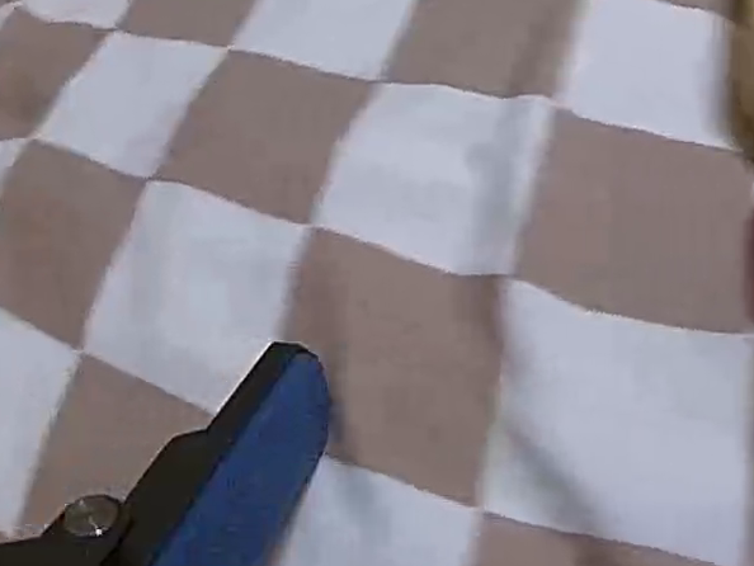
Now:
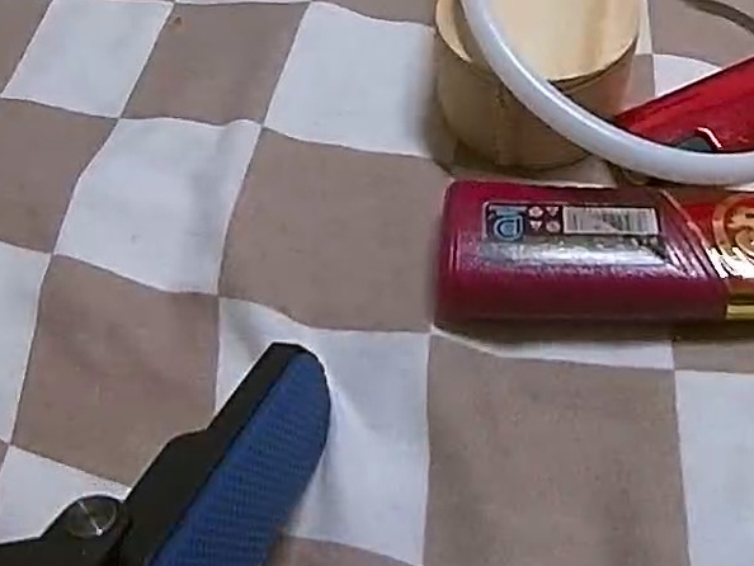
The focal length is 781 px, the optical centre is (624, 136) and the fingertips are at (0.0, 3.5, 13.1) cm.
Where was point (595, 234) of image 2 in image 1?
out of view
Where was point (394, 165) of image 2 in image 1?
[701, 156]
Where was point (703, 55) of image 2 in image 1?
out of view
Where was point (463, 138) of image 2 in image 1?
out of view
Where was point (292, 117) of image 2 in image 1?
[588, 97]
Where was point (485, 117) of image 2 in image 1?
out of view
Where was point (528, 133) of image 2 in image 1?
out of view
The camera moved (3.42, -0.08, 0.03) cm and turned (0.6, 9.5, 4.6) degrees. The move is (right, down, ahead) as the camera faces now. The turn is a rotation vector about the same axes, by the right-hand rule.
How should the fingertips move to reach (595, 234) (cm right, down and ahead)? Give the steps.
Same point in image 1: out of view, so can't triangulate
Estimated depth ≈ 12.8 cm
Right of the camera = (x - centre x) * depth / focal length = (595 - 624) * 12.8 / 781 = -0.5 cm
Down from the camera = (y - centre y) * depth / focal length = (234 - 136) * 12.8 / 781 = 1.6 cm
Offset = (right, down, depth) - fingertips = (-0.5, 1.6, 12.8) - (0.0, 3.5, 13.1) = (-0.5, -1.9, -0.3) cm
Between the fingers? no
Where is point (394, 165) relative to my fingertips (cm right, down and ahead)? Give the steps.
Same point in image 1: (701, 156)
Lens distortion: small
Without the rotation = (701, 156) rotated by (-0.6, -9.5, -4.6) degrees = (573, 163)
Disparity in x = 573 - 394 = 179 px
Pixels from centre = 573 - 624 = -51 px
Depth = (focal length * move right - pixels from centre * move ahead) / disparity = (781 * 3.42 - (-51) * 0.03) / 179 = (2671.02 - (-1.53)) / 179 = 2672.55 / 179 = 14.9 cm
Right of the camera = (x - centre x) * depth / focal length = (394 - 624) * 14.9 / 781 = -4.4 cm
Down from the camera = (y - centre y) * depth / focal length = (165 - 136) * 14.9 / 781 = 0.6 cm
Offset = (right, down, depth) - fingertips = (-4.4, 0.6, 14.9) - (0.0, 3.5, 13.1) = (-4.4, -2.9, 1.8) cm
Between the fingers? no
